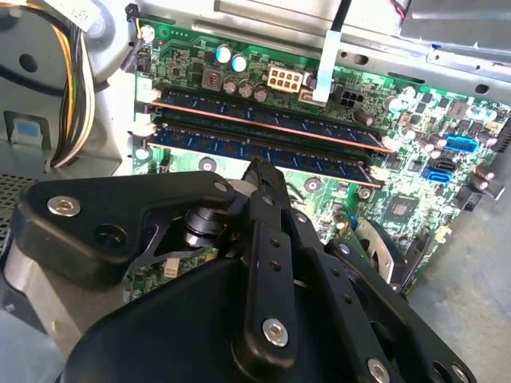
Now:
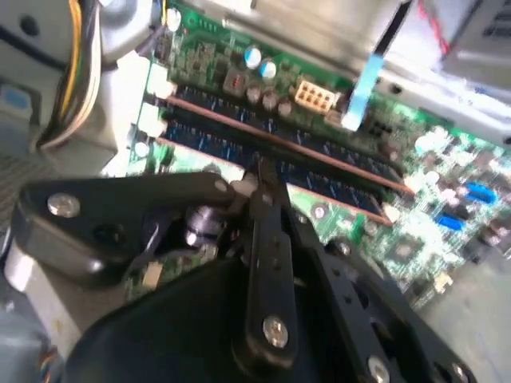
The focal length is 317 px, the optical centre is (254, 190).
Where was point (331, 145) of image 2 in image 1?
[310, 122]
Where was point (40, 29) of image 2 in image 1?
[37, 64]
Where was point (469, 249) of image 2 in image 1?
[461, 198]
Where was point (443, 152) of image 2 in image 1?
[416, 111]
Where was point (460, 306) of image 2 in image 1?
[462, 253]
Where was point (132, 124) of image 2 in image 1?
[129, 132]
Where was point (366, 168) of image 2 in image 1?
[343, 137]
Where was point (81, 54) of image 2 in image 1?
[75, 79]
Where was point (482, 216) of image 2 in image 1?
[469, 165]
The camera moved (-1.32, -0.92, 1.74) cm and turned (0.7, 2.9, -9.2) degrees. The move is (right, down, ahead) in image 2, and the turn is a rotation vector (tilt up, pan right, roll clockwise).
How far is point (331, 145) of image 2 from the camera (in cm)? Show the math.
Match in image 1: (310, 122)
Lens distortion: small
With the camera's turn undone = (310, 122) rotated by (-0.7, -2.9, 9.2) degrees = (303, 135)
Disparity in x = 303 − 331 = -28 px
Pixels from centre = 303 − 254 = 49 px
Depth = (focal length × move right − pixels from centre × move ahead) ÷ disparity = (317 × (-1.32) − 49 × 1.74) ÷ (-28) = (-418.44 − 85.26) ÷ (-28) = -503.7 ÷ (-28) = 18.0 cm
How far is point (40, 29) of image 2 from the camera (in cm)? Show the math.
Match in image 1: (37, 64)
Lens distortion: small
With the camera's turn undone = (37, 64) rotated by (-0.7, -2.9, 9.2) degrees = (38, 29)
Disparity in x = 38 − 40 = -2 px, too small to triangulate
Depth ≈ 16.5 cm
